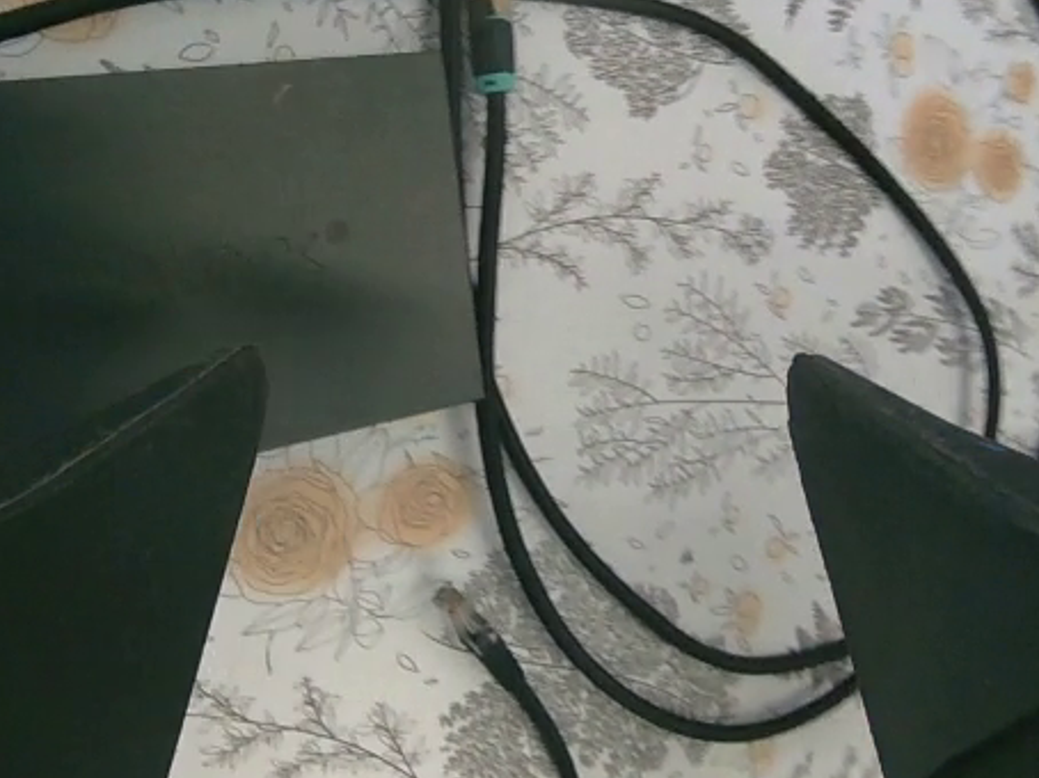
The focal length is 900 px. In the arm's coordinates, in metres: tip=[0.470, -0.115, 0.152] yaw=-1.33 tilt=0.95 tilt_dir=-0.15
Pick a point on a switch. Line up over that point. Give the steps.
Switch: at (136, 236)
Spot straight below the gripper: (347, 325)
Error right in the image ≈ -0.052 m
Error up in the image ≈ 0.023 m
Image right, in the arm's axes = (cos(yaw), sin(yaw)) = (cos(-1.33), sin(-1.33)) = (0.238, -0.971)
Image up, in the arm's axes = (-sin(yaw), cos(yaw)) = (0.971, 0.238)
Move = error right × image right + error up × image up = -0.052 × (0.238, -0.971) + 0.023 × (0.971, 0.238) = (0.010, 0.056) m
New position = tip + move = (0.470, -0.115) + (0.010, 0.056) = (0.480, -0.059) m
Distance to move = √(0.010² + 0.056²) = 0.057 m
Lined up before moving (within 0.02 m)? 0.057 ≥ 0.02, so no
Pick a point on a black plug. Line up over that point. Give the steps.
Black plug: at (463, 609)
Spot straight below the gripper: (347, 325)
Error right in the image ≈ 0.042 m
Error up in the image ≈ -0.093 m
Image right, in the arm's axes = (cos(yaw), sin(yaw)) = (cos(-1.33), sin(-1.33)) = (0.238, -0.971)
Image up, in the arm's axes = (-sin(yaw), cos(yaw)) = (0.971, 0.238)
Move = error right × image right + error up × image up = 0.042 × (0.238, -0.971) + (-0.093) × (0.971, 0.238) = (-0.080, -0.063) m
New position = tip + move = (0.470, -0.115) + (-0.080, -0.063) = (0.390, -0.178) m
Distance to move = √((-0.080)² + (-0.063)²) = 0.102 m
Lined up before moving (within 0.02 m)? 0.102 ≥ 0.02, so no
